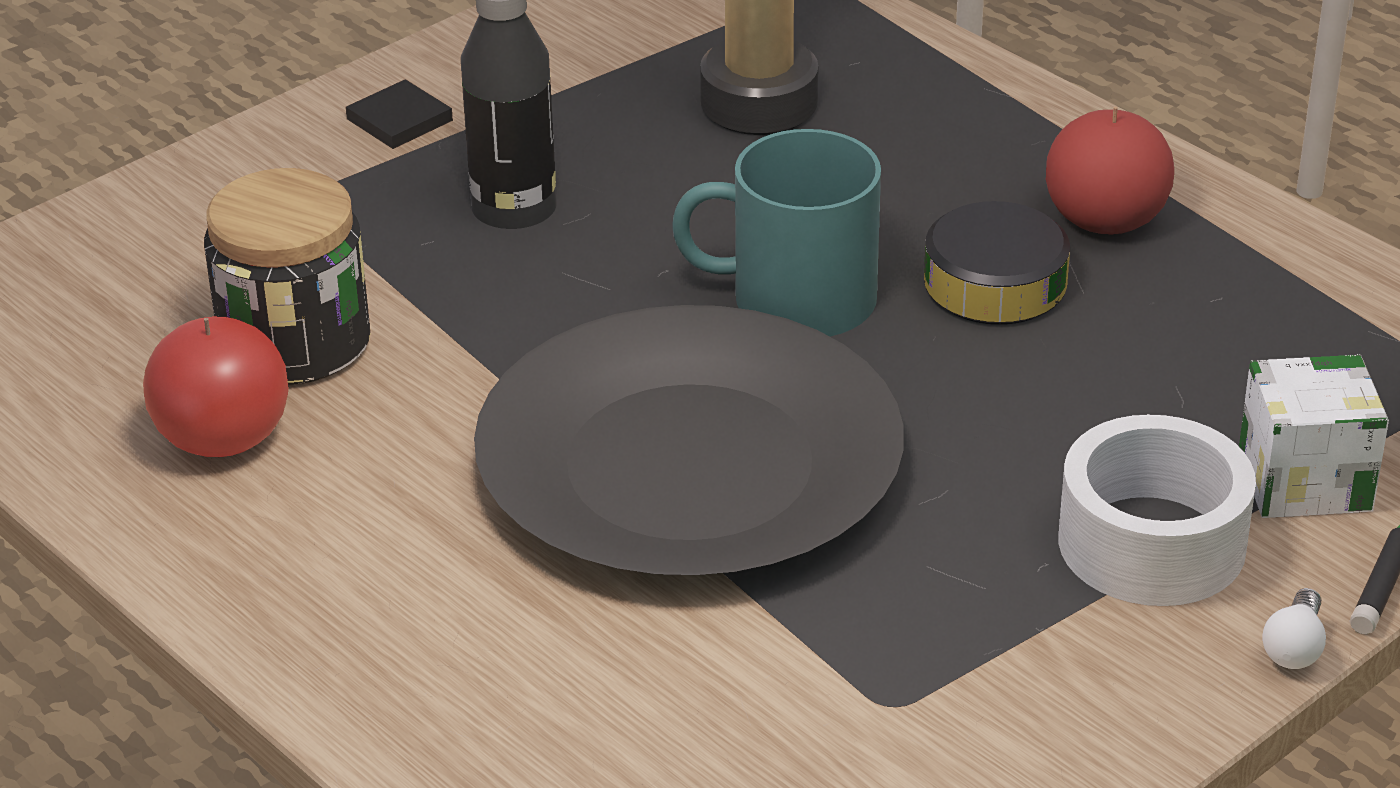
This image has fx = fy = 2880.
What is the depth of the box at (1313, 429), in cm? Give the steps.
Real size ≈ 8.4 cm
Edges: (1309, 357), (1318, 514)
Apparent size = √((1318 − 1309)² + (514 − 357)²) = 157 px
Depth = focal length × real size ÷ apparent size = 2880 × 8.4 ÷ 157 = 154.1 cm
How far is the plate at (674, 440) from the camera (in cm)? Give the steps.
Real size ≈ 23.4 cm
Edges: (474, 440), (903, 440)
Apparent size = 903 − 474 = 429 px
Depth = focal length × real size ÷ apparent size = 2880 × 23.4 ÷ 429 = 157.1 cm
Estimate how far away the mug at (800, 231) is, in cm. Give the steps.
Real size ≈ 12.0 cm
Edges: (673, 228), (878, 234)
Apparent size = √((878 − 673)² + (234 − 228)²) = 205 px
Depth = focal length × real size ÷ apparent size = 2880 × 12.0 ÷ 205 = 168.6 cm
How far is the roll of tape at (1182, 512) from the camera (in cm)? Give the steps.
Real size ≈ 9.7 cm
Edges: (1061, 500), (1250, 519)
Apparent size = √((1250 − 1061)² + (519 − 500)²) = 190 px
Depth = focal length × real size ÷ apparent size = 2880 × 9.7 ÷ 190 = 147.0 cm
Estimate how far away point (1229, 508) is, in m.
1.481
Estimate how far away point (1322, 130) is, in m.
3.050
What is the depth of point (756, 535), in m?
1.531
